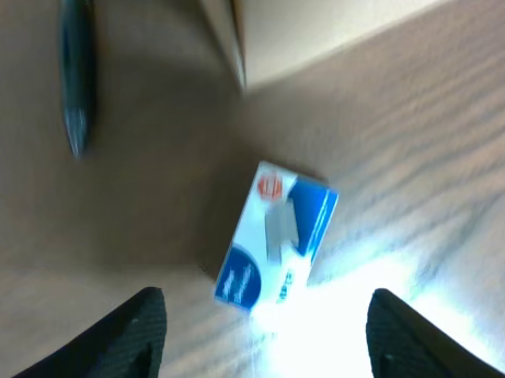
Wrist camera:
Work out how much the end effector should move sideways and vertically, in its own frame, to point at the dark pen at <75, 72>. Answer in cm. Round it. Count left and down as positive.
(7, -5)
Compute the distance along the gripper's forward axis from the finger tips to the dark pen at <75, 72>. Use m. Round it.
0.06
